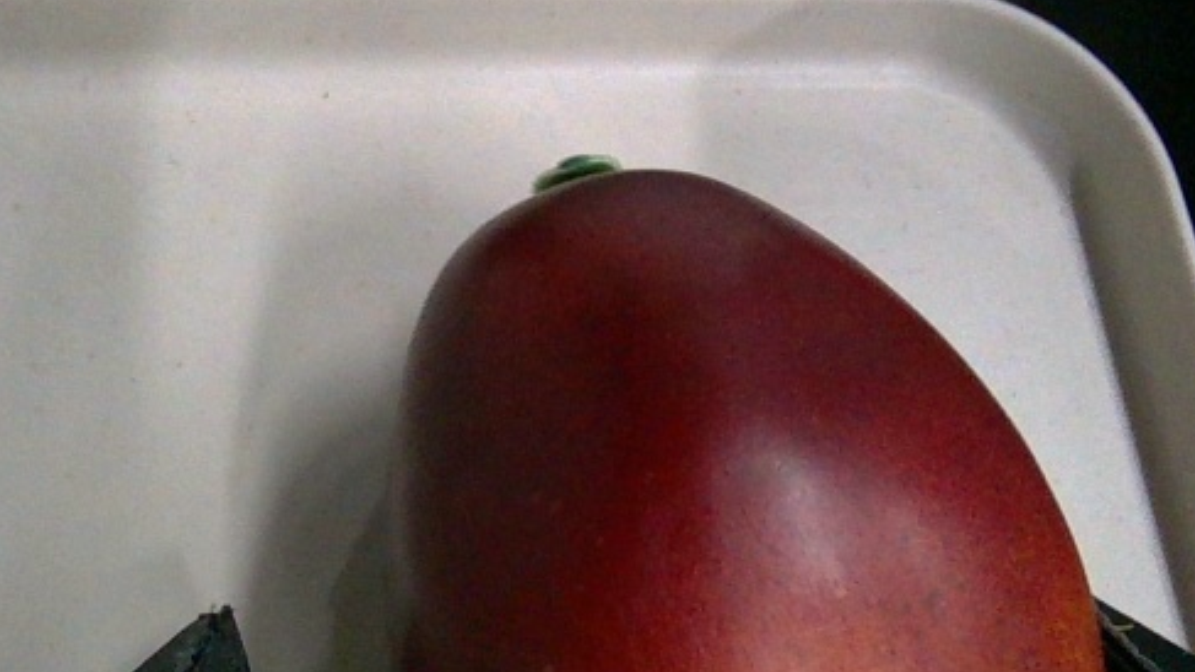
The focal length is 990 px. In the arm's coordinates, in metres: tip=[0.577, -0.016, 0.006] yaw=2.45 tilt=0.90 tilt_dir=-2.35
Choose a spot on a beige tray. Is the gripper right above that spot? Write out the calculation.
Beige tray: pixel (38, 280)
Going straight down, the gripper lands at: (633, 621)
Gap right in the image ≈ -0.073 m
Gap up in the image ≈ 0.047 m
Image right, in the arm's axes = (cos(yaw), sin(yaw)) = (cos(2.45), sin(2.45)) = (-0.770, 0.638)
Image up, in the arm's axes = (-sin(yaw), cos(yaw)) = (-0.638, -0.770)
Move = gap right * image right + gap up * image up = -0.073 * (-0.770, 0.638) + 0.047 * (-0.638, -0.770) = (0.026, -0.083) m
New position = tip + move = (0.577, -0.016) + (0.026, -0.083) = (0.603, -0.099) m
Distance to move = sqrt(0.026^2 + (-0.083)^2) = 0.087 m
Lined up (within 0.02 m)? 0.087 >= 0.02, so no
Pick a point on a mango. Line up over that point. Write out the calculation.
Mango: pixel (759, 602)
Going straight down, the gripper lands at: (633, 621)
Gap right in the image ≈ 0.003 m
Gap up in the image ≈ -0.004 m
Image right, in the arm's axes = (cos(yaw), sin(yaw)) = (cos(2.45), sin(2.45)) = (-0.770, 0.638)
Image up, in the arm's axes = (-sin(yaw), cos(yaw)) = (-0.638, -0.770)
Move = gap right * image right + gap up * image up = 0.003 * (-0.770, 0.638) + (-0.004) * (-0.638, -0.770) = (0.000, 0.005) m
New position = tip + move = (0.577, -0.016) + (0.000, 0.005) = (0.577, -0.011) m
Distance to move = sqrt(0.000^2 + 0.005^2) = 0.005 m
Lined up to begin with (within 0.02 m)? 0.005 < 0.02, so yes
